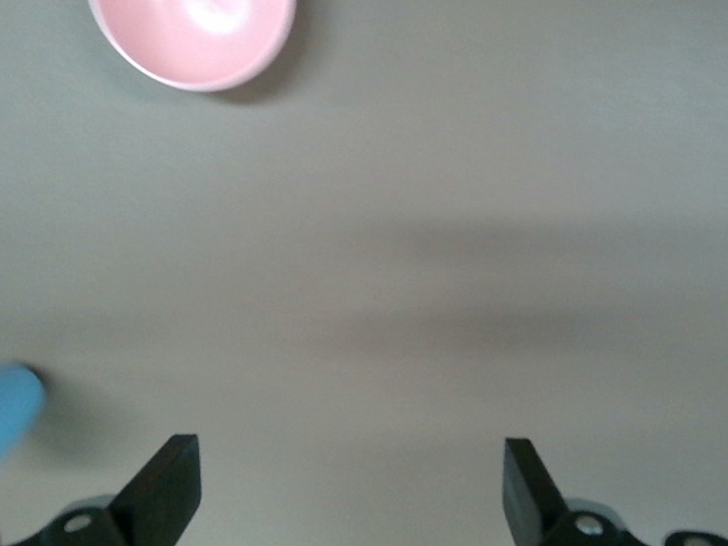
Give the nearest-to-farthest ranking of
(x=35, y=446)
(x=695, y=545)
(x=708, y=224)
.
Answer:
(x=695, y=545)
(x=708, y=224)
(x=35, y=446)

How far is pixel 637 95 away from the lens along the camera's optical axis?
1.364ft

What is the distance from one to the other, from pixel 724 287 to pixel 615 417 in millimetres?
158

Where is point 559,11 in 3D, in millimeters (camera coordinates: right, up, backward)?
(156, 210, -400)

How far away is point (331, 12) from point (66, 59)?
0.21 metres

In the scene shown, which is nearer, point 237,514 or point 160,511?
point 160,511

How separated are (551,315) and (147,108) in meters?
0.39

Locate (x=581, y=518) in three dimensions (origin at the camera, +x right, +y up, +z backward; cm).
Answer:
(4.6, -5.2, -10.7)

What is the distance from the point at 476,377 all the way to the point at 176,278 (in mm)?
282

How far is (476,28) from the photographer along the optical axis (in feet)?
1.32

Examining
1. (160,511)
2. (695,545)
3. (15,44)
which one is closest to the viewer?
(695,545)

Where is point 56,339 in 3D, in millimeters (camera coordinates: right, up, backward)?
(-270, -59, -468)

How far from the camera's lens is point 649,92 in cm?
41.5

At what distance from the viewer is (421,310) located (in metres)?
0.46

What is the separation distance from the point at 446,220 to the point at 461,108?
94 millimetres

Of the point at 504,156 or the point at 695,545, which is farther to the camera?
the point at 504,156

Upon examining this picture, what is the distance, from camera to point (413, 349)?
1.547 ft

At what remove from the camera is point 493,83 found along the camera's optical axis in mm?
414

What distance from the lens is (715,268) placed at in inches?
17.83

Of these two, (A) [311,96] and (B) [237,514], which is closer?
(A) [311,96]

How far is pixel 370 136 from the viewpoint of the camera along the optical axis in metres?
0.42

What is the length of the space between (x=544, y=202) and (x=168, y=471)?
38.4 cm

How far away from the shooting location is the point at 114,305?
46.1 cm
